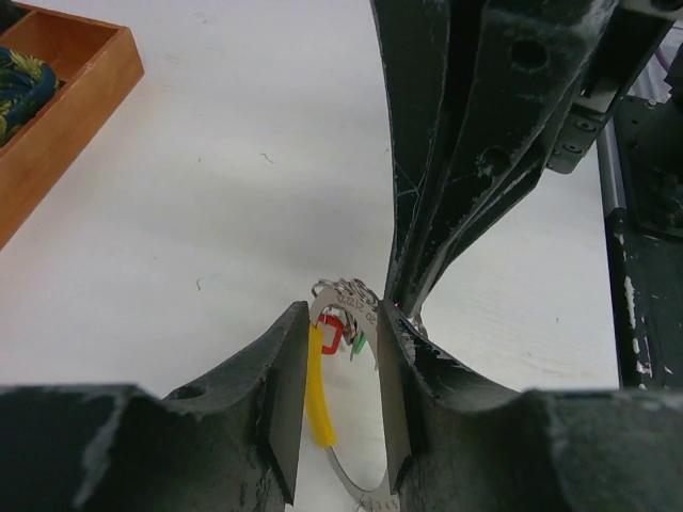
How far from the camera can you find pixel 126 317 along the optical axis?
0.279m

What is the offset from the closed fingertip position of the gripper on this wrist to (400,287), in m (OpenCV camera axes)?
(0.022, -0.007, 0.006)

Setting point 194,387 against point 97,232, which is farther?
point 97,232

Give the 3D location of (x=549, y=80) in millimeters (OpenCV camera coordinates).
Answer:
(42, -36, 86)

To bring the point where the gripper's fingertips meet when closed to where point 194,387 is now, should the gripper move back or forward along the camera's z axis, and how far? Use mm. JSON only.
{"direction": "back", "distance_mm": 73}

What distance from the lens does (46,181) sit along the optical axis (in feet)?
1.061

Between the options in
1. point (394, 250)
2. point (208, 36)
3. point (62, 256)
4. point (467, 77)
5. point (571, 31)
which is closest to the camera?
point (571, 31)

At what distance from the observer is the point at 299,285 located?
305 millimetres

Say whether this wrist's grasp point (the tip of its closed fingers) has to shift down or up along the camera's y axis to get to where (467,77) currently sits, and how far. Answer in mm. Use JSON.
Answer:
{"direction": "up", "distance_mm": 62}

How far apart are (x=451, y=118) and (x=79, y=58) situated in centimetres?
44.4

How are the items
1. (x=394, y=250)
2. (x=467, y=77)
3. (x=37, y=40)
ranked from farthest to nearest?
(x=37, y=40), (x=394, y=250), (x=467, y=77)

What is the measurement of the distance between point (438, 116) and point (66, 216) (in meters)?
0.318

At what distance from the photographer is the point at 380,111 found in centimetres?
42.1

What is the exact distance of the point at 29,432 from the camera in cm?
3.1

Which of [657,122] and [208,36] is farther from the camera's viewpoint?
[208,36]

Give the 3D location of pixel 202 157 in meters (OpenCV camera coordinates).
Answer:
(-0.128, -0.086, 0.364)

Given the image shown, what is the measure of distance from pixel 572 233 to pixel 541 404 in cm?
37.3

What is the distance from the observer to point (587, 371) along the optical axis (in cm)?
29.0

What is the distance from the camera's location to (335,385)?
268mm

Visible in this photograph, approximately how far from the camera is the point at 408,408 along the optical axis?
73 mm

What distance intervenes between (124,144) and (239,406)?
0.371 metres

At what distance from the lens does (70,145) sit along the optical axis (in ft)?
1.113

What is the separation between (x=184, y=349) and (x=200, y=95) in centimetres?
26.1

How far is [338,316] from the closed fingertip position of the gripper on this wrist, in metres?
0.063

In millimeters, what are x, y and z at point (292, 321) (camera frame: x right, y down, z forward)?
(-16, 19, 120)

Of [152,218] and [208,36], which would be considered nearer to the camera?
[152,218]

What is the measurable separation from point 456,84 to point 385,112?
0.334 meters
